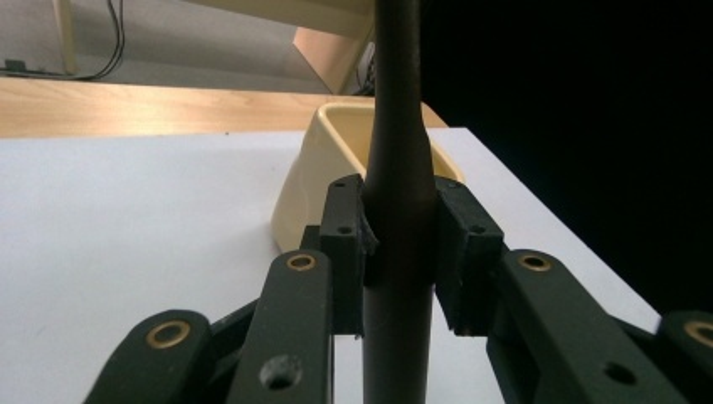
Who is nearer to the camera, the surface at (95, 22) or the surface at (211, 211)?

surface at (211, 211)

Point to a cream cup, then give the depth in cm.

(311, 180), 22.2 centimeters

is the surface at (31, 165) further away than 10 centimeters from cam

Yes.

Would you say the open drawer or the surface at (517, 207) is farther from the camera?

Can't see any open drawer.

